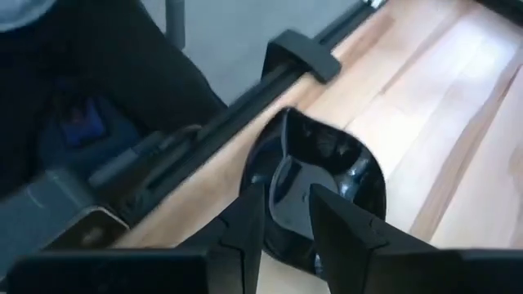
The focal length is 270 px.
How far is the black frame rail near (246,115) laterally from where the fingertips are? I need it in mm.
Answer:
Best guess: 22mm left.
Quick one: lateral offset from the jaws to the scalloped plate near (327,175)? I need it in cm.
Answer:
2.6cm right to line up with the scalloped plate near (327,175).
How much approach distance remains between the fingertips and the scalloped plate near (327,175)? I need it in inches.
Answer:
1.6in forward.
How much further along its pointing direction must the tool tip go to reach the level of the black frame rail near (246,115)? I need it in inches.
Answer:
3.6in.
